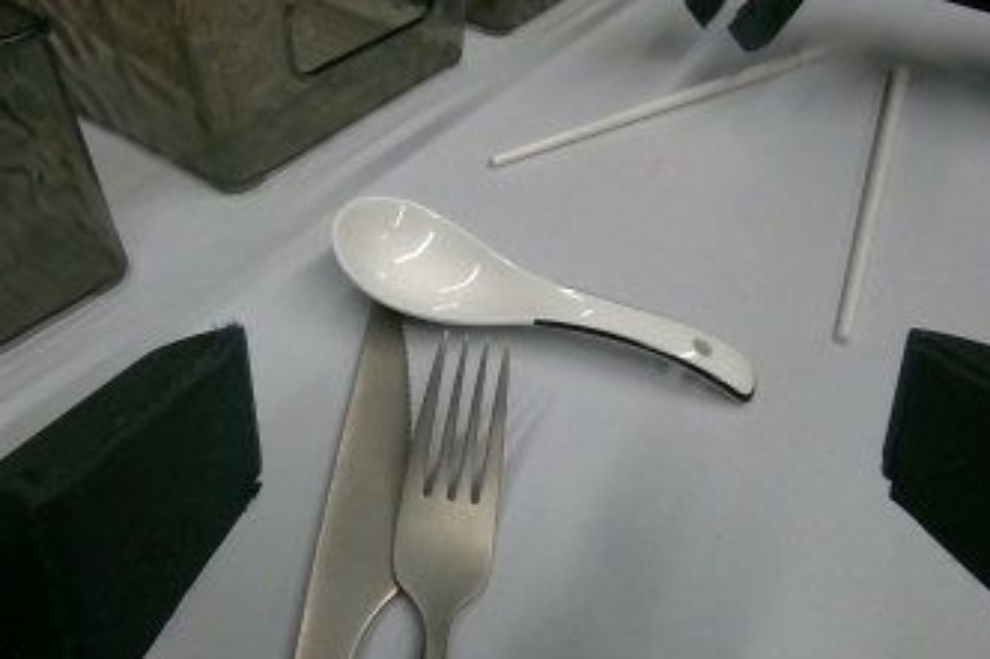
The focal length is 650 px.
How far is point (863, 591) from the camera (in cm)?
15.8
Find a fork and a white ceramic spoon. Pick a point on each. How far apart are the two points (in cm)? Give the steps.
Fork: pixel (445, 535), depth ≈ 15.4 cm
White ceramic spoon: pixel (412, 257), depth ≈ 20.6 cm
Gap in the image plane ≈ 7.2 cm
Depth gap = 20.6 - 15.4 = 5.2 cm
Distance = sqrt(gap in the image plane^2 + depth gap^2) = sqrt(7.2^2 + 5.2^2) = 8.9 cm
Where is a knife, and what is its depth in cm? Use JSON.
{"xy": [353, 585], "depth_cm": 14.3}
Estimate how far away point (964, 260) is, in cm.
25.9
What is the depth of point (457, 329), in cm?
20.2
